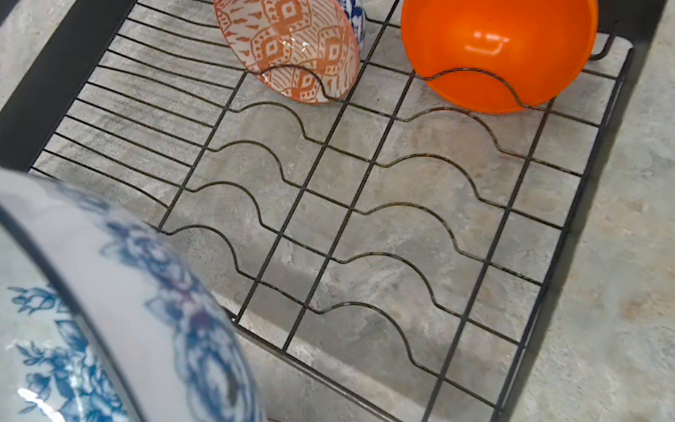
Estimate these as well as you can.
From the viewpoint of this photo, the spot at x=60, y=380 is 126 millimeters away.
In the comparison between the spot at x=247, y=15 and the spot at x=6, y=368, the closer to the camera is the spot at x=6, y=368.
In camera coordinates, the spot at x=446, y=225 has a depth of 334 millimeters.
Relative to the camera, the spot at x=383, y=50 sits at a depth of 395 millimeters.
Of the spot at x=379, y=238 and the spot at x=134, y=70, the lower depth value goes to the spot at x=379, y=238.
In the real scene, the spot at x=379, y=238 and the spot at x=6, y=368 are separated by 257 millimeters, point to point.
